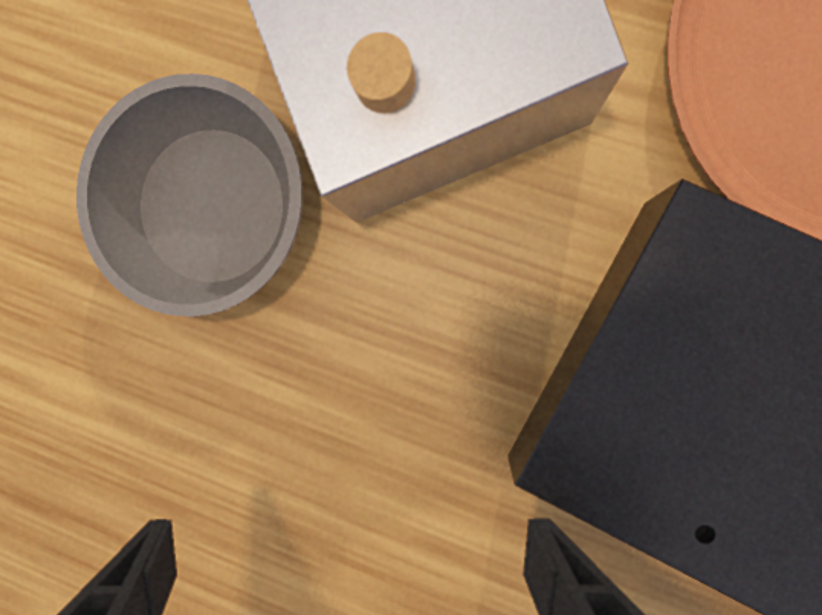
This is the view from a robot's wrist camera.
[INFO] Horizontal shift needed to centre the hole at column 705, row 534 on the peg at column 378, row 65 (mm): 143 millimeters
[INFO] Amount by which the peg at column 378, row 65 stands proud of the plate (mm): 12 millimeters
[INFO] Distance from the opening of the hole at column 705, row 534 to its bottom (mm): 7 millimeters
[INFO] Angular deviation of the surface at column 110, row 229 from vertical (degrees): 19°
